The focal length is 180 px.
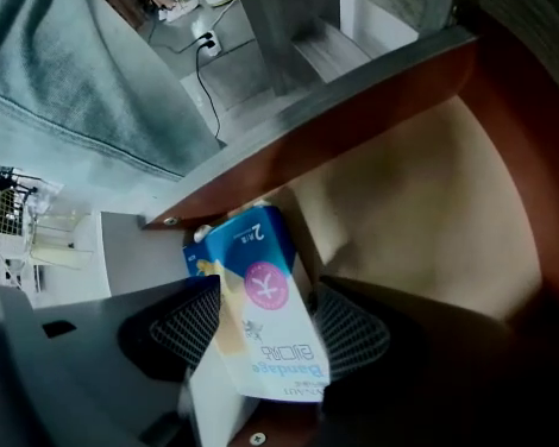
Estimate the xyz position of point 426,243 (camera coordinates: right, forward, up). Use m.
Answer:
(0.094, 0.101, -0.016)

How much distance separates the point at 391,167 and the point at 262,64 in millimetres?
876

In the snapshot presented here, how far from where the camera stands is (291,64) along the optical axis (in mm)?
597

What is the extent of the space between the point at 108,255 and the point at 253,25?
2.538 ft

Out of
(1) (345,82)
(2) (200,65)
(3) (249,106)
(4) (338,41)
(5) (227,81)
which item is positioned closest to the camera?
(1) (345,82)

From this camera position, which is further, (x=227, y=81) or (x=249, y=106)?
(x=249, y=106)

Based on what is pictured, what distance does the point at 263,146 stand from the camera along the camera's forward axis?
7.3 cm

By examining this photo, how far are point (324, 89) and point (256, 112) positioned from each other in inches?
35.06

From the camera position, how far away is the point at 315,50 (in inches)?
18.18

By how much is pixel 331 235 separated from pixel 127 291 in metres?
0.139

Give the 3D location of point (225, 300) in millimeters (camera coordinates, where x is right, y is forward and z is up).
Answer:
(-38, 125, -57)

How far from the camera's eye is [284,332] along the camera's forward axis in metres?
0.107

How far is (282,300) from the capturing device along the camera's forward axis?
0.106 m

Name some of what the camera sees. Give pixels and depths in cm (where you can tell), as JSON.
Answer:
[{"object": "open brown wooden drawer", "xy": [440, 213]}, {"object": "small blue-and-white cardboard bandage box", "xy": [255, 259], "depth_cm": 11.2}]

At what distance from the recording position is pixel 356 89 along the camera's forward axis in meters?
0.057

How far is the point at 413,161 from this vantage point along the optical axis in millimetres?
99

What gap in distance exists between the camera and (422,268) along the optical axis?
0.335 ft

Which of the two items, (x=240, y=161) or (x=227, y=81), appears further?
(x=227, y=81)
